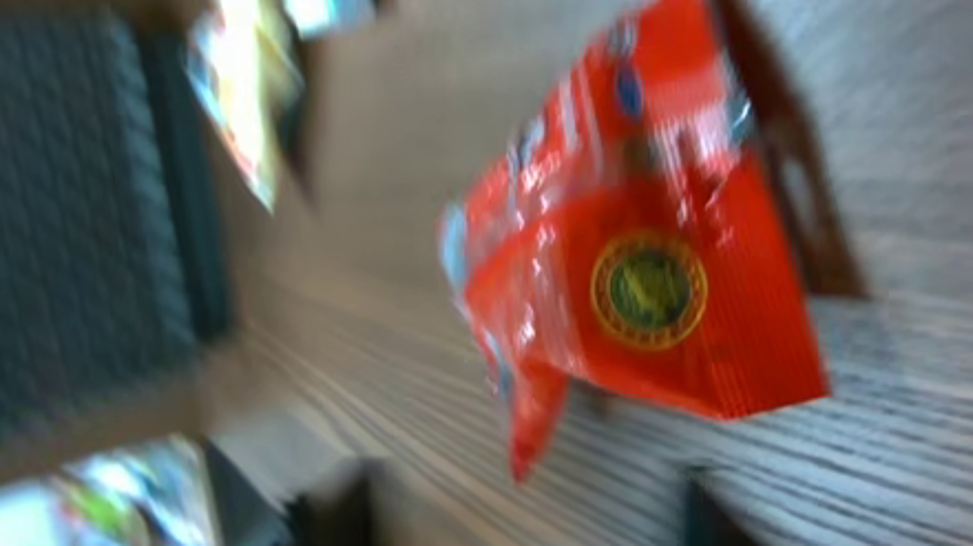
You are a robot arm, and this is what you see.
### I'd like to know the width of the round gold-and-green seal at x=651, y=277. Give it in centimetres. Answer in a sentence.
Measured across, the round gold-and-green seal at x=651, y=277 comes to 3.0 centimetres.

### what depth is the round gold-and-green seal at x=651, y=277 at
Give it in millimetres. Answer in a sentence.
The estimated depth of the round gold-and-green seal at x=651, y=277 from the camera is 185 millimetres.

